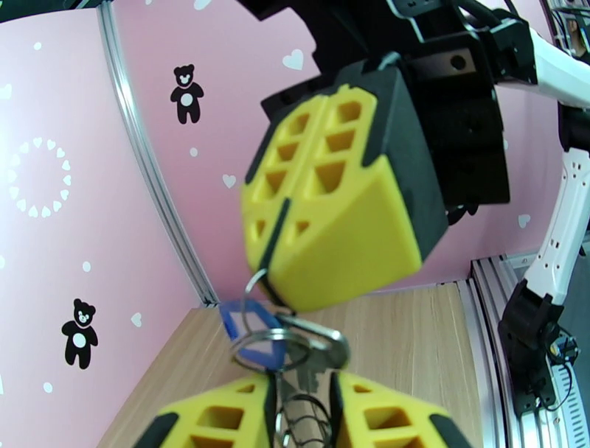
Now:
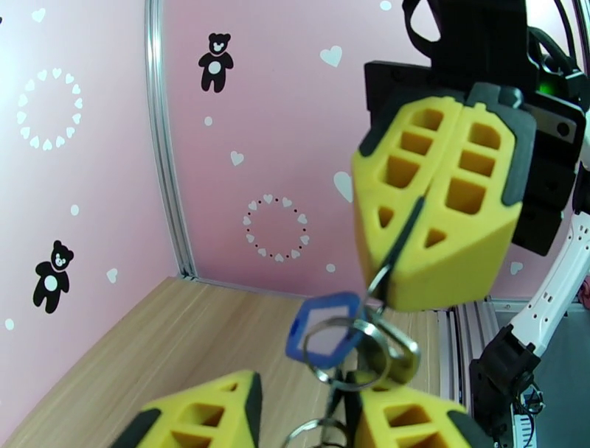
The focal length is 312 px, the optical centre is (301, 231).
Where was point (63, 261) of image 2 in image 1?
[86, 317]
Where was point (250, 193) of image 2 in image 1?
hidden
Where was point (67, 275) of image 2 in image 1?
[93, 330]
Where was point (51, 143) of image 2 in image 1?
[49, 209]
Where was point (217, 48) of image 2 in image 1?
[184, 80]
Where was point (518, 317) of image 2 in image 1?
[530, 270]
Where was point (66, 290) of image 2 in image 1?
[95, 344]
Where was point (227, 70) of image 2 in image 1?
[199, 99]
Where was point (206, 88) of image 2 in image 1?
[183, 121]
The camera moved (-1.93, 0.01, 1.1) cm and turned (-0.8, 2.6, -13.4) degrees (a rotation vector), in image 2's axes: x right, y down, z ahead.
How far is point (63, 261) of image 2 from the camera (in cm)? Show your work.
Match in image 1: (86, 317)
Lens distortion: too large to triangulate
Estimated depth ≈ 48.3 cm
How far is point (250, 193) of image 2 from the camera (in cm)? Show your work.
Match in image 1: hidden, so can't triangulate
Estimated depth ≈ 72.8 cm
